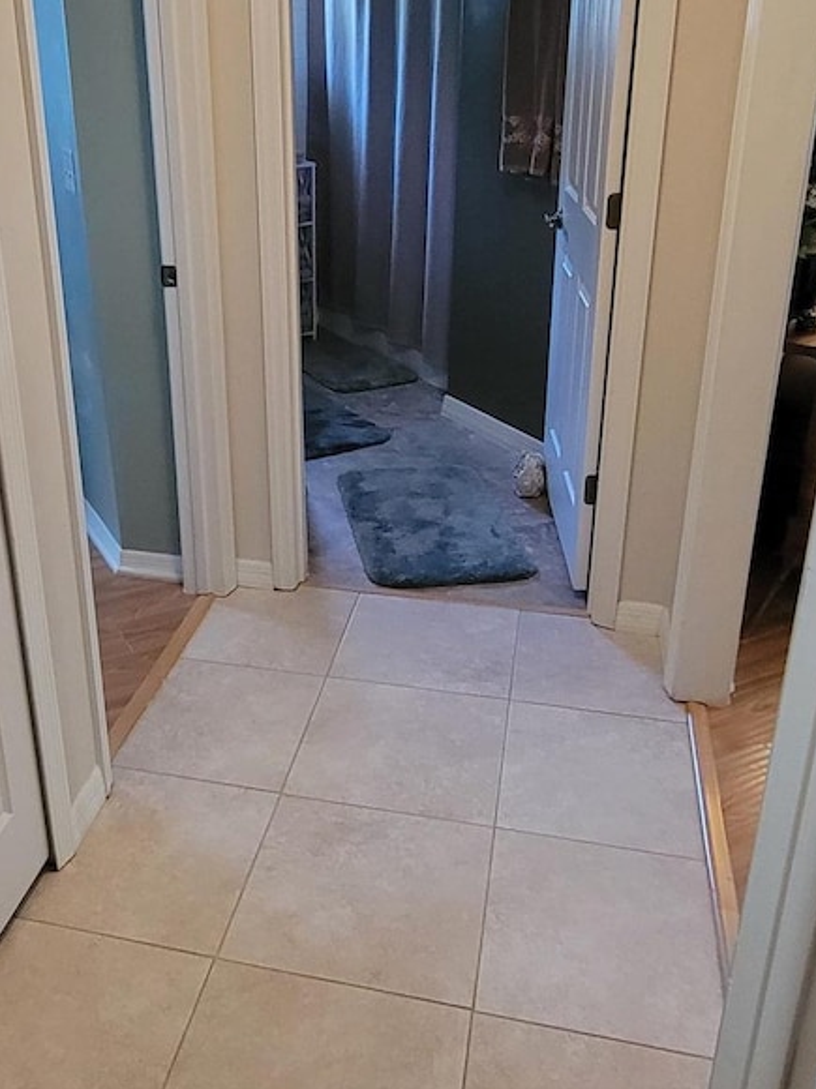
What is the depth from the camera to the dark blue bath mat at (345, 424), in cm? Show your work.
Opposite edges: (303, 432), (390, 432)
True span across the line of sight ≈ 32.3 cm
Span in the image = 390 − 303 = 87 px
Focal length ≈ 1100 px
Depth = focal length × true span / span in the image = 1100 × 32.3 / 87 = 408.4 cm
